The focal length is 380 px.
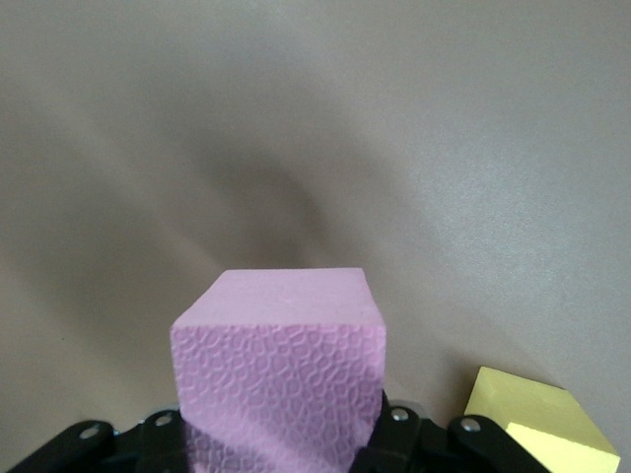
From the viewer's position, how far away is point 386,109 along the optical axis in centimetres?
24.6

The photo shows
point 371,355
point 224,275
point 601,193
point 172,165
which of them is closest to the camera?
point 371,355

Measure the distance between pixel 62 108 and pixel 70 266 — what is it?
123mm

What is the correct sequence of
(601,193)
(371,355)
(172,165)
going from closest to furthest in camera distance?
(371,355), (601,193), (172,165)

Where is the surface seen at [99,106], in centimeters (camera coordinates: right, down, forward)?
(-16.2, -9.7, 28.0)

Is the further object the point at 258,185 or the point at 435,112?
the point at 258,185

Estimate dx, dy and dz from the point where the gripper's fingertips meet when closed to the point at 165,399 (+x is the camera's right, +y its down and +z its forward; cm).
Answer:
(-11.6, 7.4, 15.0)

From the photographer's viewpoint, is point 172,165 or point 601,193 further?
point 172,165

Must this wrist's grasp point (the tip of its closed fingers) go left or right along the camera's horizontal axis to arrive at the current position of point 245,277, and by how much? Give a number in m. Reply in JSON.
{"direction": "left", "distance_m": 0.019}

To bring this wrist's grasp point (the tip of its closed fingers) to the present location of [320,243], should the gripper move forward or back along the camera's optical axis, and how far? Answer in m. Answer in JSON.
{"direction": "forward", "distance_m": 0.105}

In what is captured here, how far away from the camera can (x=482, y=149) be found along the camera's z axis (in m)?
0.24

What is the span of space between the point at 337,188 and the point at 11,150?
262 millimetres

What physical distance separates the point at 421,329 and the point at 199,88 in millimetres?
229

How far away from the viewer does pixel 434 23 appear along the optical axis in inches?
9.17

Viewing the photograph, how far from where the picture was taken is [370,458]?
8.7 centimetres

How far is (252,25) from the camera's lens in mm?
251

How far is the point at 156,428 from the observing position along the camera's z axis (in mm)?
108

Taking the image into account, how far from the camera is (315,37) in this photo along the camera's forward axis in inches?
9.69

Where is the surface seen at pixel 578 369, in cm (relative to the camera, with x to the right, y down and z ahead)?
(17.5, 8.8, 25.3)

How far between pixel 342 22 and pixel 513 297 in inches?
8.31

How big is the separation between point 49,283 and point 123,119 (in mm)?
153

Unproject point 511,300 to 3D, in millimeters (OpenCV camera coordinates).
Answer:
(129, 41, 253)

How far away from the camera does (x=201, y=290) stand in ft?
0.95

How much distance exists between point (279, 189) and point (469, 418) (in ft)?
0.64

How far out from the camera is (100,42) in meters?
0.27

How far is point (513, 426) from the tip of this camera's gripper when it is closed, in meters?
0.13

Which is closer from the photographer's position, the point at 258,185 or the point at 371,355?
the point at 371,355
